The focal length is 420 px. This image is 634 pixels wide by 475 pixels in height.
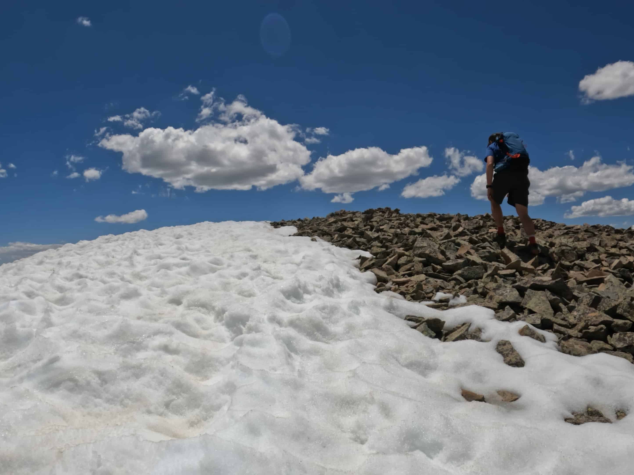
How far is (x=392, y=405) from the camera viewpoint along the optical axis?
306 cm

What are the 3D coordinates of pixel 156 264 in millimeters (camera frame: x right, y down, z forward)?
(-2545, 437, 6629)

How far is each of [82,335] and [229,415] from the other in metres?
1.91

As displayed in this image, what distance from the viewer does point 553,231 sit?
380 inches

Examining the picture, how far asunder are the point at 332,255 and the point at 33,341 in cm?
469

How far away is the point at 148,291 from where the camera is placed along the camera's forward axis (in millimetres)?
5298

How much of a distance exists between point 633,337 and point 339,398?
2998 mm

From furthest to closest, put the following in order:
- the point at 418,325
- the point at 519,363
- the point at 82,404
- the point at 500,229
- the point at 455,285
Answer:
1. the point at 500,229
2. the point at 455,285
3. the point at 418,325
4. the point at 519,363
5. the point at 82,404

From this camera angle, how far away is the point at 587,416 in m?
3.19

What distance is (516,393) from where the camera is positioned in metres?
3.49

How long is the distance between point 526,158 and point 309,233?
15.3ft

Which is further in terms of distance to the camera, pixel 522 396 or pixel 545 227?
pixel 545 227

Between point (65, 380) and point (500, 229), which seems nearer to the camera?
point (65, 380)

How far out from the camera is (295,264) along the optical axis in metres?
6.72

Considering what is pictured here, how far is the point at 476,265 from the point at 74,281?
5676mm

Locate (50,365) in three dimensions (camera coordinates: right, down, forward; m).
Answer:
(-2.13, 1.03, 3.31)

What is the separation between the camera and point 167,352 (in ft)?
12.4

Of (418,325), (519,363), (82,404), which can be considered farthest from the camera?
(418,325)

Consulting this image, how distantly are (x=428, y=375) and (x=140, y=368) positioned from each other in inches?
96.6

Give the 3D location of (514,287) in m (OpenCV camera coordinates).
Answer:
(2.44, 0.63, 5.34)

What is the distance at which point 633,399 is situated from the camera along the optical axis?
3336 mm

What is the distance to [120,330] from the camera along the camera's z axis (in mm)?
3963

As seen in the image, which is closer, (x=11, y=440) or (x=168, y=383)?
(x=11, y=440)
